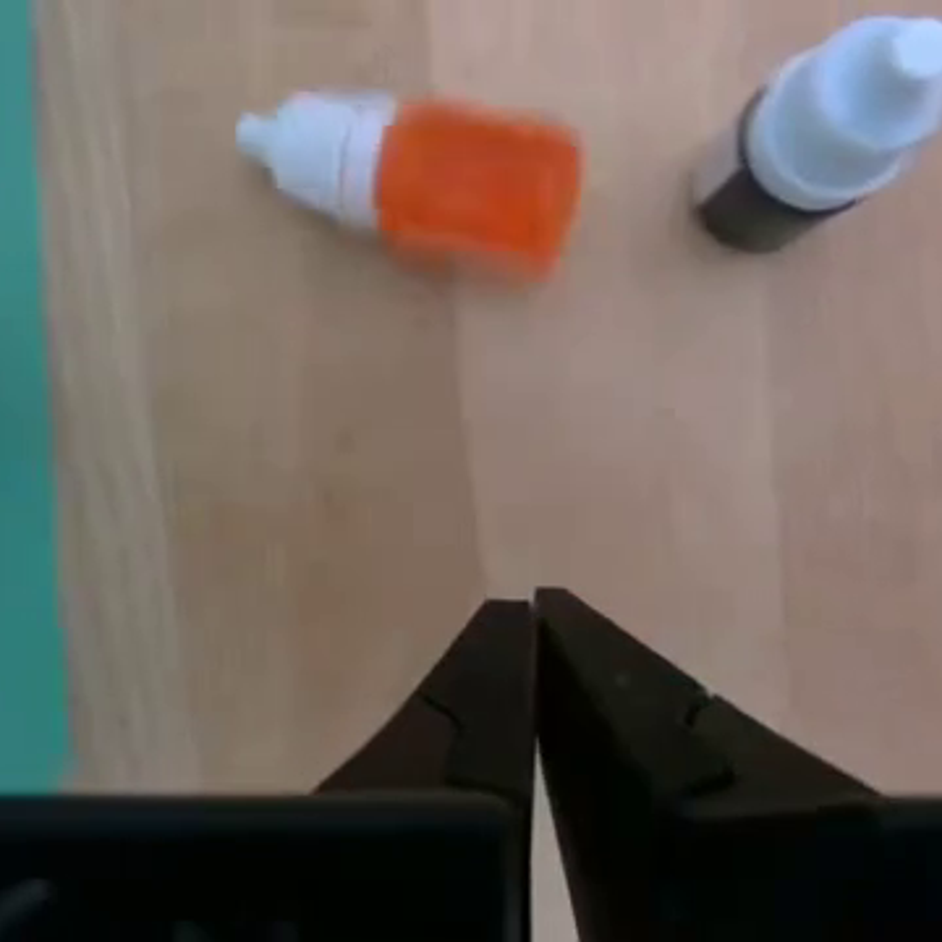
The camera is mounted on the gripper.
**If the orange bottle at 448,174 were nudged slightly leftward in the image, would it get farther sideways from the cap at 854,100?
(A) no
(B) yes**
B

**If only the left half of the picture were kept, would the cap at 854,100 be cropped out?
(A) yes
(B) no**
A

